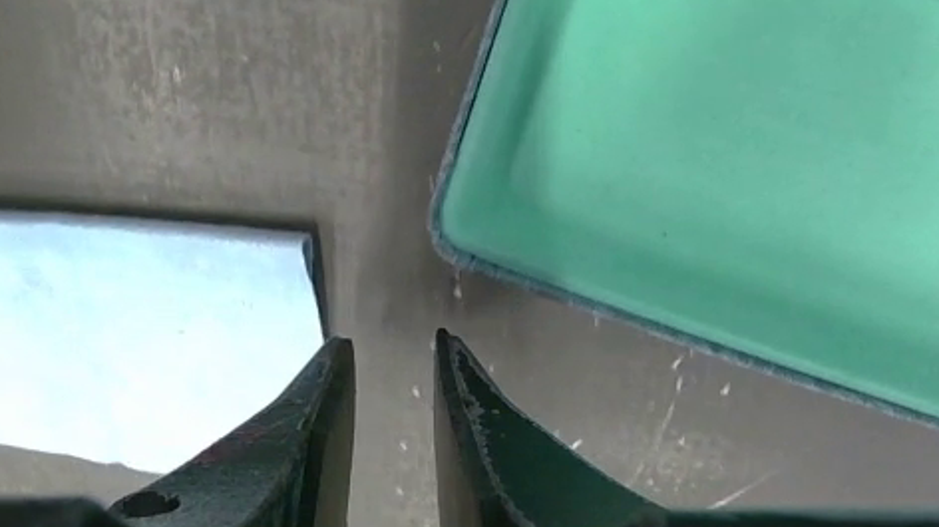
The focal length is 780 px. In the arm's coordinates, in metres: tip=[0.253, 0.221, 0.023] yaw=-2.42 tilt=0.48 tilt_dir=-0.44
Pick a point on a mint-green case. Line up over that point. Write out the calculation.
Mint-green case: at (752, 130)
Spot straight below the gripper: (406, 321)
Error right in the image ≈ 0.059 m
Error up in the image ≈ 0.046 m
Image right, in the arm's axes = (cos(yaw), sin(yaw)) = (cos(-2.42), sin(-2.42)) = (-0.751, -0.661)
Image up, in the arm's axes = (-sin(yaw), cos(yaw)) = (0.661, -0.751)
Move = error right × image right + error up × image up = 0.059 × (-0.751, -0.661) + 0.046 × (0.661, -0.751) = (-0.014, -0.074) m
New position = tip + move = (0.253, 0.221) + (-0.014, -0.074) = (0.239, 0.147) m
Length of the move = √((-0.014)² + (-0.074)²) = 0.075 m
Lined up before moving (within 0.02 m)? 0.075 ≥ 0.02, so no
